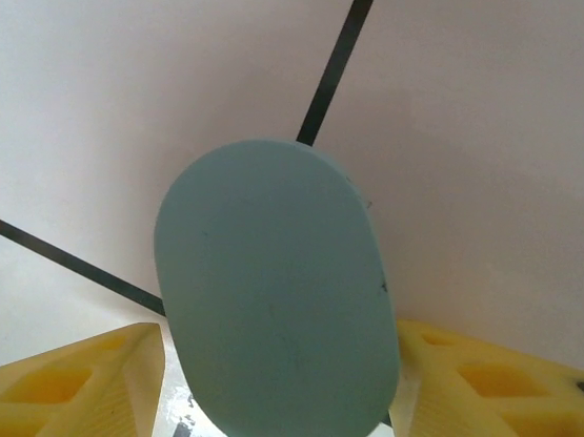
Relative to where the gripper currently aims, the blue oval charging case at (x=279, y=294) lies 0 cm to the right and 2 cm up.
